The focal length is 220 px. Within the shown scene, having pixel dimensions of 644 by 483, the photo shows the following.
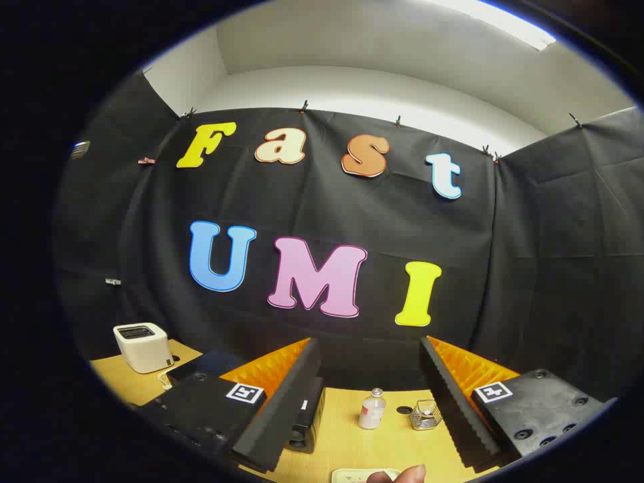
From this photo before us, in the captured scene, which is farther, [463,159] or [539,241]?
[463,159]

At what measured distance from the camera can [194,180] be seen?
784 mm

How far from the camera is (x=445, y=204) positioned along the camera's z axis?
762 millimetres

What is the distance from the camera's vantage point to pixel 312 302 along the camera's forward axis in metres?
0.725

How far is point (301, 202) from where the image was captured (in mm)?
765

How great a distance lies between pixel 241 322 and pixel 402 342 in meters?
0.603

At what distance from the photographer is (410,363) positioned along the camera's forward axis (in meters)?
0.688

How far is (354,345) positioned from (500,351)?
0.638 m

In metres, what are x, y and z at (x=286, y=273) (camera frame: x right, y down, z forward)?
(-0.125, 0.122, 0.738)

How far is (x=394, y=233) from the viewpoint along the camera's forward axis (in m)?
0.747

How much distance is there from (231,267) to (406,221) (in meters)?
0.661

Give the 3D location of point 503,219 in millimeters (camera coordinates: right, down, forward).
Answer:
(778, -127, 717)

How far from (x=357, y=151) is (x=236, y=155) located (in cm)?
49.3

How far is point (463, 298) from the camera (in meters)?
0.717

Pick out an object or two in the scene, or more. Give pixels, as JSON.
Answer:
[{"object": "wooden table", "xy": [349, 443]}, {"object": "plate", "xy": [363, 475]}, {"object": "white rounded box", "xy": [143, 347]}, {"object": "faceted clear glass", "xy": [425, 414]}, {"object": "toaster oven", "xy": [306, 419]}, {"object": "small clear bottle", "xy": [372, 409]}]

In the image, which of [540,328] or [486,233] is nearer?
[540,328]

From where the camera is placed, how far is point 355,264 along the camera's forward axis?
0.737 m
